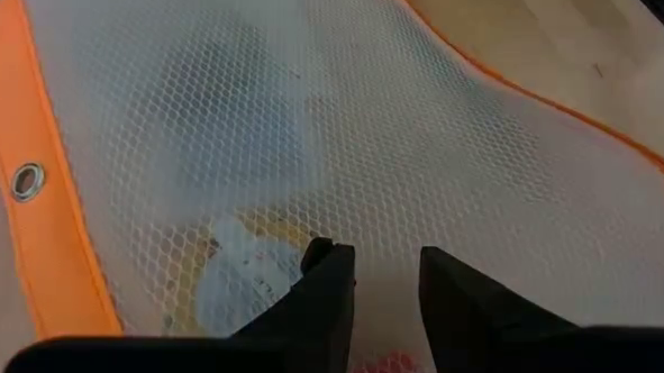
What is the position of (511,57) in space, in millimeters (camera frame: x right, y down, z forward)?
(115, -82, 229)

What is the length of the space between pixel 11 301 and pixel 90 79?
0.10 m

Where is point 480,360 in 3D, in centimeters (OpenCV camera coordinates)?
(2.6, 3.0, 6.2)

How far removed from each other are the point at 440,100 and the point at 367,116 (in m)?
0.04

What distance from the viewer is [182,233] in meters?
0.14

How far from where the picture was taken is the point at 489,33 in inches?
9.40

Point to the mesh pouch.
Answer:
(318, 147)

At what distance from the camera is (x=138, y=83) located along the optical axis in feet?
0.55

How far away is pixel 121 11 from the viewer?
0.19m

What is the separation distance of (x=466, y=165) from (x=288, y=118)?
0.284 feet

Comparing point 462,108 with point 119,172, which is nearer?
point 119,172

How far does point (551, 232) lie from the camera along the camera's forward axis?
15.9 centimetres

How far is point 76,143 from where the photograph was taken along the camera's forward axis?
148mm

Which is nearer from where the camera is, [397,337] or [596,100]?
[397,337]

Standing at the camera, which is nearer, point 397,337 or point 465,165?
point 397,337

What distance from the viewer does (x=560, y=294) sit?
0.469 feet

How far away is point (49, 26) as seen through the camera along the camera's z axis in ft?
0.58

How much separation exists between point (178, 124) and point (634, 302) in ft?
0.69
